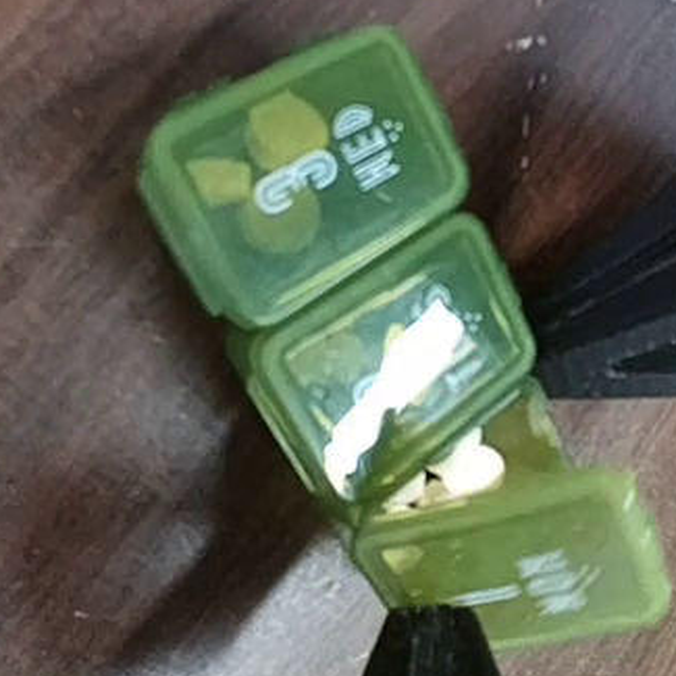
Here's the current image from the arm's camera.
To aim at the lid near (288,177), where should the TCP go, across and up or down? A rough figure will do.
left 18 mm, up 63 mm
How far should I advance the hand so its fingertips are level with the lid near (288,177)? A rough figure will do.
19 mm
